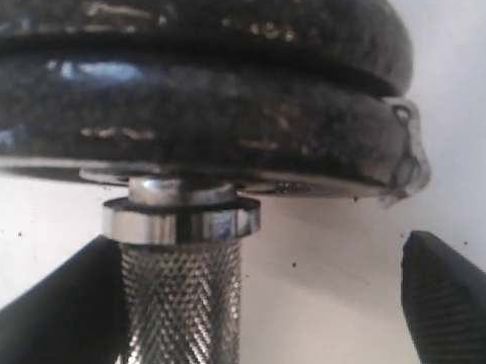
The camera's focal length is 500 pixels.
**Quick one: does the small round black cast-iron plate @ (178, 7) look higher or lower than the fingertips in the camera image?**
higher

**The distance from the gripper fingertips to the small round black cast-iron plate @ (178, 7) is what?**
78mm

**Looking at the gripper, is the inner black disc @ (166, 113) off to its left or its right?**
left

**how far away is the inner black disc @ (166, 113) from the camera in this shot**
56mm

